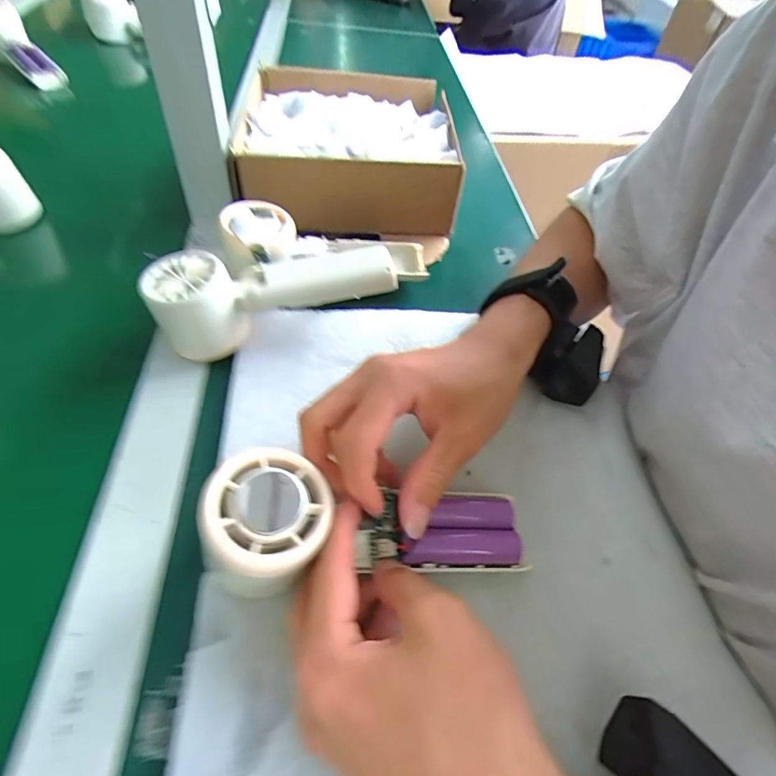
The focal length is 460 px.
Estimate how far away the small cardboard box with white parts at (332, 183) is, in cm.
47.8
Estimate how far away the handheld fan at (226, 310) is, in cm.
32.8
